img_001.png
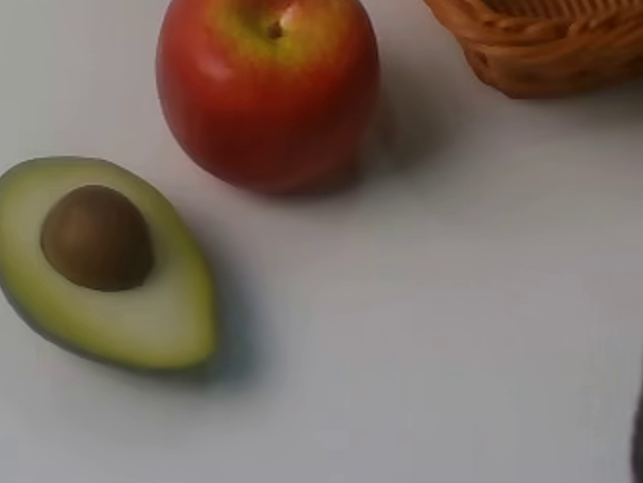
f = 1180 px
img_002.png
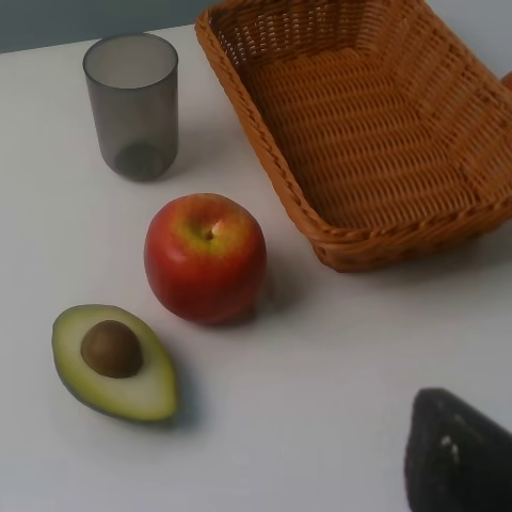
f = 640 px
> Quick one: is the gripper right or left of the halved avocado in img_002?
Right.
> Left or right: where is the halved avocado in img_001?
Left.
